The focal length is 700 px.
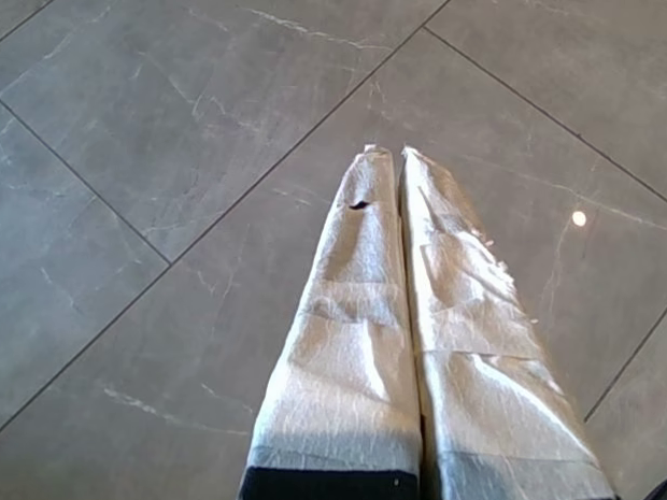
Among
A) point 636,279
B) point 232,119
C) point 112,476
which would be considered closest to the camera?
point 112,476

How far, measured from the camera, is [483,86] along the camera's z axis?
0.813 metres

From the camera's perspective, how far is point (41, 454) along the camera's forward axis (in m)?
0.677

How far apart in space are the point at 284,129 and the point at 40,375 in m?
0.366

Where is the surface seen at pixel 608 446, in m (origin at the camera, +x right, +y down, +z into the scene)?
(0.259, 0.185, 0.673)

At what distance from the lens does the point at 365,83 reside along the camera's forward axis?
0.816m

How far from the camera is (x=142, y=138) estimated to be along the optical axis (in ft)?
2.603

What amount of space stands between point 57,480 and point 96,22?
21.00 inches

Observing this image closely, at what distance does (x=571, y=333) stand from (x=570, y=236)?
10.6 cm

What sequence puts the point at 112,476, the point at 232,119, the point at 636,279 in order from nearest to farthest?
the point at 112,476, the point at 636,279, the point at 232,119

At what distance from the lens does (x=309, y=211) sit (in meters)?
0.760

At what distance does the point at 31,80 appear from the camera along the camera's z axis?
2.694ft

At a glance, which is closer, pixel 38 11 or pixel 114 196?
pixel 114 196

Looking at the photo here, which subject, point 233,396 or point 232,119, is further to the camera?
point 232,119

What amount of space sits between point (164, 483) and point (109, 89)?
447mm

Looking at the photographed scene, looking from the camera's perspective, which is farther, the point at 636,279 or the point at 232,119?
the point at 232,119

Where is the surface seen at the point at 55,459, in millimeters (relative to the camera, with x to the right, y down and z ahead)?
(-265, 199, 675)

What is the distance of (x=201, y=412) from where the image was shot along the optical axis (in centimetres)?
68.9

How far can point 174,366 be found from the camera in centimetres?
70.5

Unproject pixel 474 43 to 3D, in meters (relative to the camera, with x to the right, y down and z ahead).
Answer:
(0.171, -0.251, 0.835)

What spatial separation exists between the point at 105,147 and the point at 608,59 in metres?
0.600

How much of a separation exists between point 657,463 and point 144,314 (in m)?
0.520

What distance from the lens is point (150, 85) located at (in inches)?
32.18
